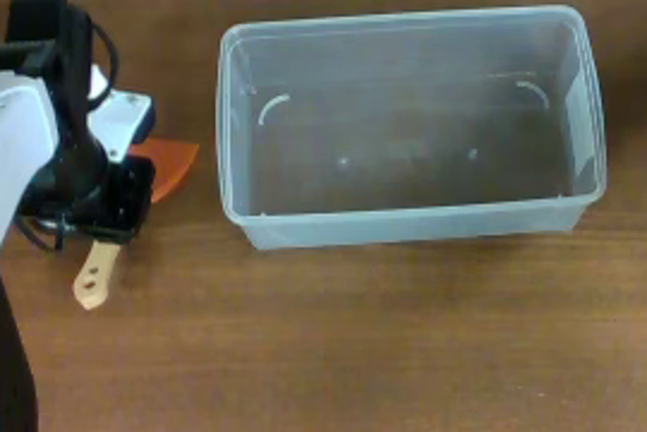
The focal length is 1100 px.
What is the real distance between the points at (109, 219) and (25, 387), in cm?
30.8
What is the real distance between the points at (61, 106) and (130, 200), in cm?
16.0
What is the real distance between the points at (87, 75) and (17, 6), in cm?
6.7
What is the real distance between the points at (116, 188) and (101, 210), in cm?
2.0
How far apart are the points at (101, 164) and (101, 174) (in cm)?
0.8
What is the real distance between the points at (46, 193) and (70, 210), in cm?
2.7
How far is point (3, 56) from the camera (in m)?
0.682
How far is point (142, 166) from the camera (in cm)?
85.4
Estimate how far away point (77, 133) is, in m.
0.730
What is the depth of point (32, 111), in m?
0.646
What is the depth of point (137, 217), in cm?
83.8
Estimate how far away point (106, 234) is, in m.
0.854
